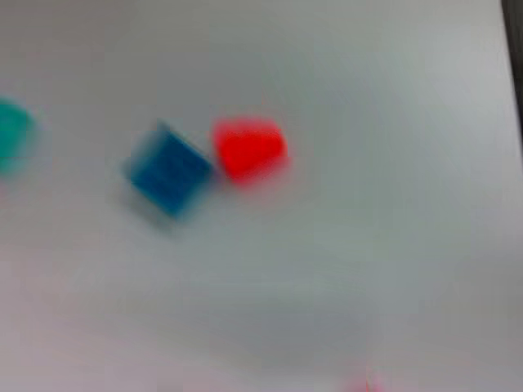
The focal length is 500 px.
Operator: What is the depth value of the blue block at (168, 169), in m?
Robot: 0.253 m.
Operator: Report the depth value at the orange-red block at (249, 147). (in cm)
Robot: 25.3 cm.
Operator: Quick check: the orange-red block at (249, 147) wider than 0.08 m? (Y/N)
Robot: N.
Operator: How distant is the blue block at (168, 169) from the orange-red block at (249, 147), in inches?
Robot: 1.7 in.
